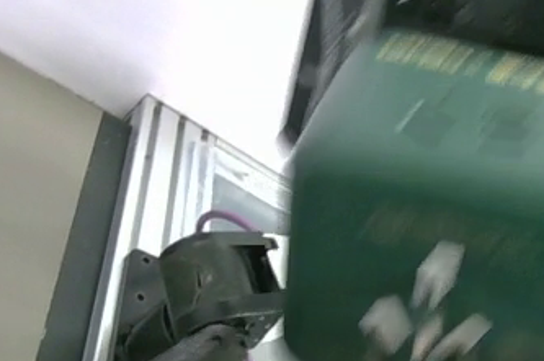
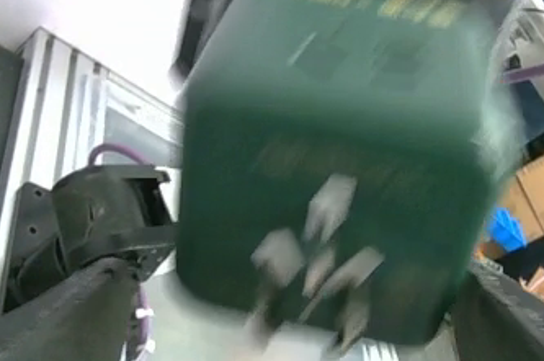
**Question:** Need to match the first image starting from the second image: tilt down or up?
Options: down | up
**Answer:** up

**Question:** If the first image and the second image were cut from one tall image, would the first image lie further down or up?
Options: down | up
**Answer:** up

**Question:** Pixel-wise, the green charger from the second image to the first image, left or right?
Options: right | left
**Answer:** right

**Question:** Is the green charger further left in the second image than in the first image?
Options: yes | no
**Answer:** yes

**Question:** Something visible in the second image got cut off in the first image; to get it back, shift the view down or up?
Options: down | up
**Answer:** down

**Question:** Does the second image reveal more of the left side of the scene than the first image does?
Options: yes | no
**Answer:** no

